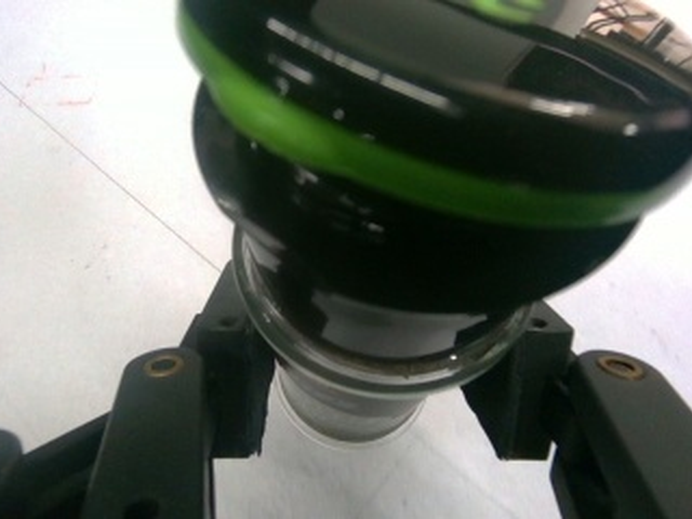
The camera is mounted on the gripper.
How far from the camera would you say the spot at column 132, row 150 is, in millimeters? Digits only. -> 232
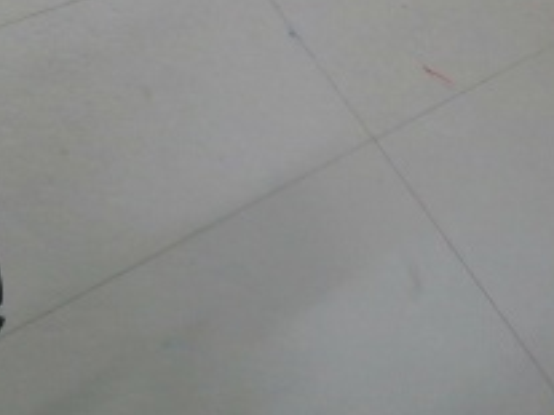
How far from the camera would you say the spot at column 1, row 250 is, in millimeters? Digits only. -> 159
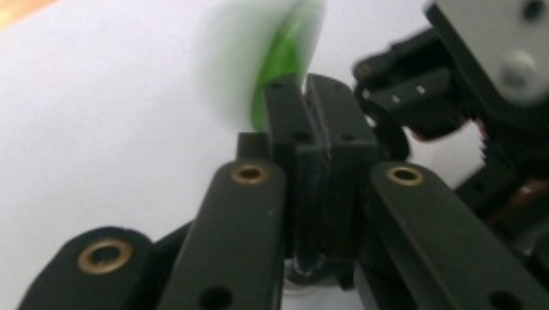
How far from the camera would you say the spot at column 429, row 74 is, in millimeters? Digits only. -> 153
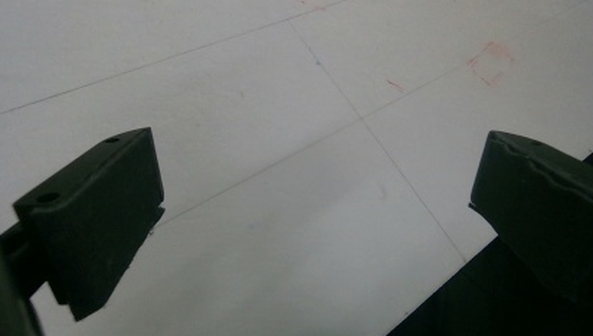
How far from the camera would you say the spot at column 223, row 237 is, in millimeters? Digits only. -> 160
